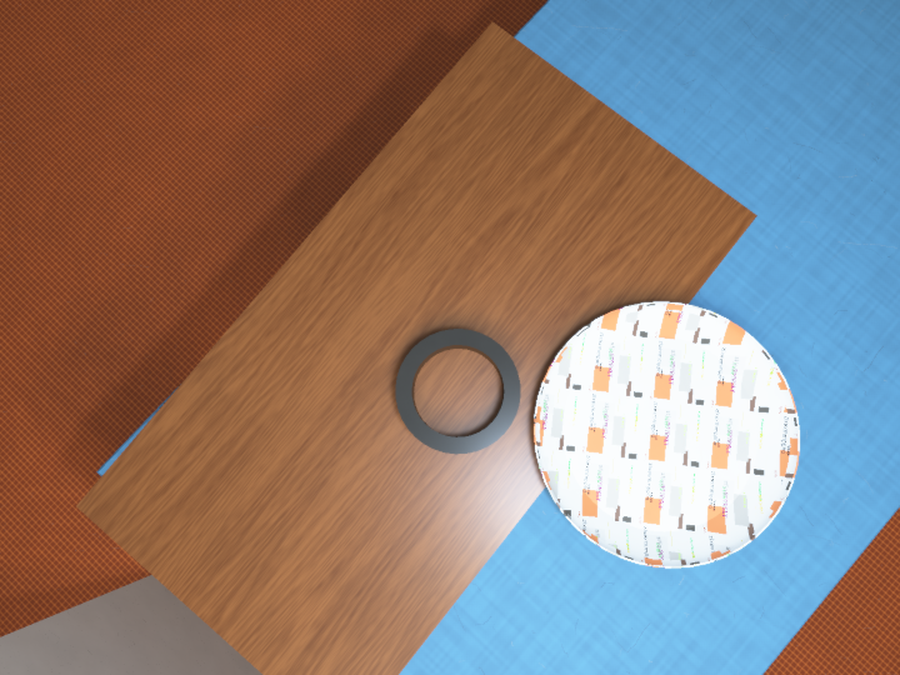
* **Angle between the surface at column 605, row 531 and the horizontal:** 36 degrees
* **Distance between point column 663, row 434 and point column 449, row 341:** 195 mm
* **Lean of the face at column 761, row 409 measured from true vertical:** 59 degrees
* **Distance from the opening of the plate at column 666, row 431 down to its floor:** 20 mm
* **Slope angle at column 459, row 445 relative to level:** 0 degrees
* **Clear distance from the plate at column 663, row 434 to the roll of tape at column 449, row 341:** 14 mm
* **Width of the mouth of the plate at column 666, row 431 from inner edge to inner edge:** 212 mm
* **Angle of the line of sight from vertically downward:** 9 degrees
